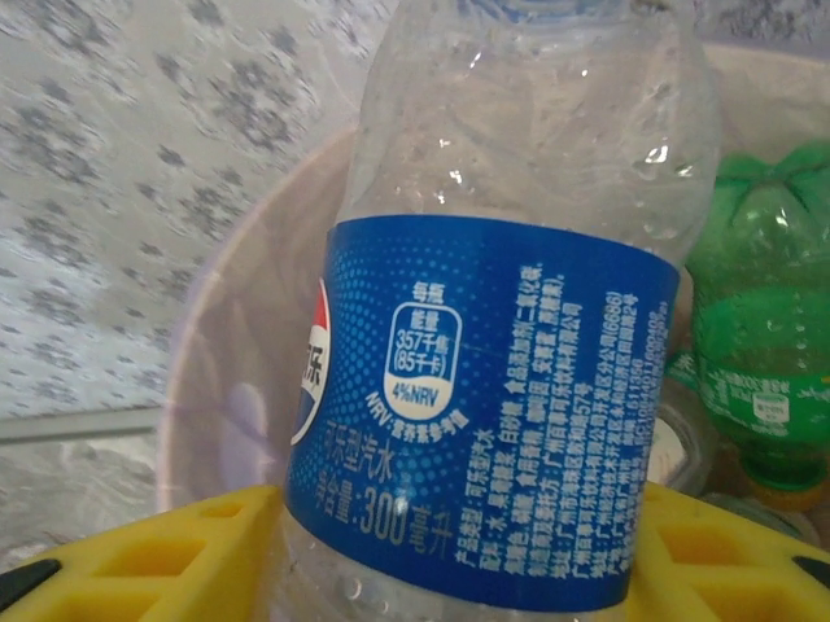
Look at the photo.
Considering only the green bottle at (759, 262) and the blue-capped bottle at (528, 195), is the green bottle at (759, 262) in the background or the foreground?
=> the background
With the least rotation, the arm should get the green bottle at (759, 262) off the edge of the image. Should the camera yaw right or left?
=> left
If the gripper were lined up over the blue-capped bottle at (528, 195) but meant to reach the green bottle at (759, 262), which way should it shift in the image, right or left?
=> right
